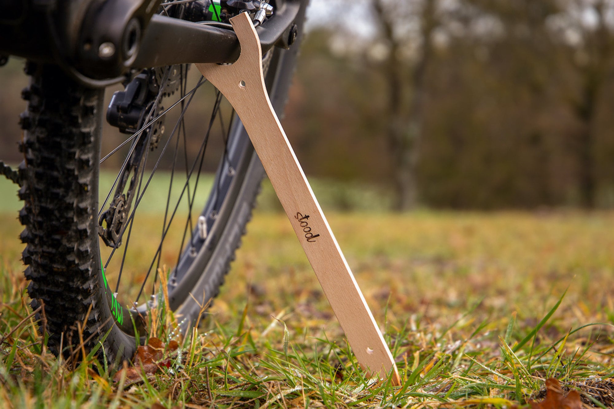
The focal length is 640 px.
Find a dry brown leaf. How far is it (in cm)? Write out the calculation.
Pixel: (147, 360)
Edge pixels: (116, 382), (175, 341)
Span in the image = sqrt((175 - 116)^2 + (382 - 341)^2) = 72 px
Physical span: about 6.8 cm
Distance = focal length * physical span / span in the image = 640 * 6.8 / 72 = 60.4 cm
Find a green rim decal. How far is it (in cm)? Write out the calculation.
Pixel: (113, 300)
Edge pixels: (100, 259), (121, 324)
Span in the image = sqrt((121 - 100)^2 + (324 - 259)^2) = 68 px
Physical span: about 6.3 cm
Distance = focal length * physical span / span in the image = 640 * 6.3 / 68 = 59.3 cm
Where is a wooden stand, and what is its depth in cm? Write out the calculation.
Pixel: (300, 197)
Edge pixels: (232, 19), (395, 384)
Span in the image = sqrt((395 - 232)^2 + (384 - 19)^2) = 400 px
Physical span: about 37.7 cm
Distance = focal length * physical span / span in the image = 640 * 37.7 / 400 = 60.3 cm
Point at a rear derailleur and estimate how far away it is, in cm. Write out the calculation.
Pixel: (146, 135)
Edge pixels: (108, 245), (156, 69)
Span in the image = sqrt((156 - 108)^2 + (245 - 69)^2) = 182 px
Physical span: about 17.3 cm
Distance = focal length * physical span / span in the image = 640 * 17.3 / 182 = 60.8 cm
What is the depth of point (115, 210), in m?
0.574
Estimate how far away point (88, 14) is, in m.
0.451
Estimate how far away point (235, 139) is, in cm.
85.5
